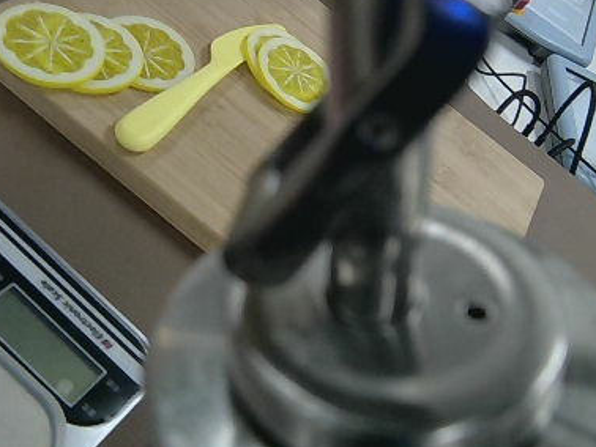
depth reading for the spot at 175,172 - 38.2 centimeters
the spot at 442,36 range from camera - 10.1 centimeters
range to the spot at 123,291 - 34.9 centimeters
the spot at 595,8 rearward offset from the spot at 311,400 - 86.9 centimeters
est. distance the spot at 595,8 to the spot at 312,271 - 99.2 centimeters
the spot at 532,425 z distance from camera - 13.2 centimeters
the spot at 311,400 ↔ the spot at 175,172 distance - 26.7 centimeters
